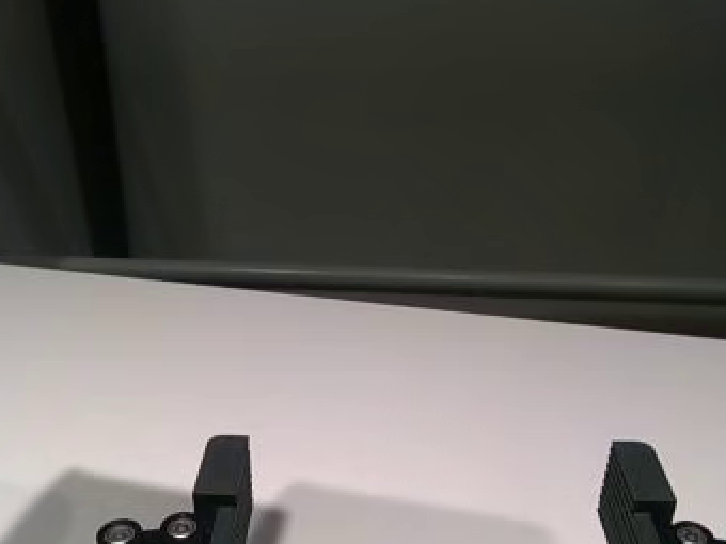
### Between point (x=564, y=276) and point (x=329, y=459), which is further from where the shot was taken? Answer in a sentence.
It would be point (x=564, y=276).

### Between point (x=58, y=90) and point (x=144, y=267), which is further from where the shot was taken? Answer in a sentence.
It would be point (x=58, y=90).

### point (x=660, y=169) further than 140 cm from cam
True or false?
False.

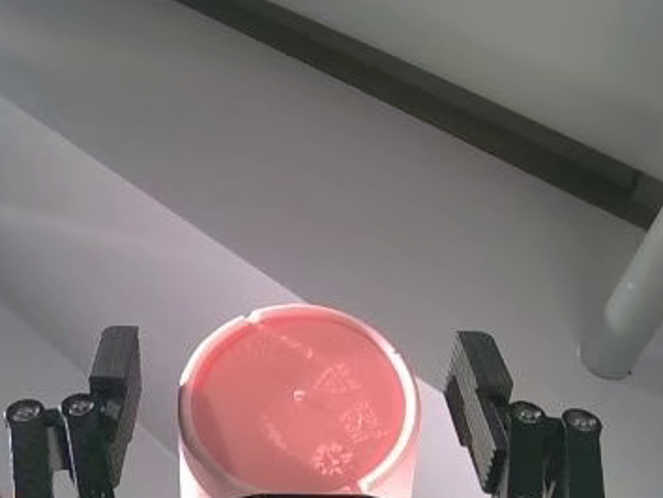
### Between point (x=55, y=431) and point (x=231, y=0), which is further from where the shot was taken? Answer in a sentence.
It would be point (x=231, y=0).

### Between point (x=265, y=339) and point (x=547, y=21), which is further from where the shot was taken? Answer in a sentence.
It would be point (x=547, y=21).

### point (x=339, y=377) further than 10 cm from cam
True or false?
True.

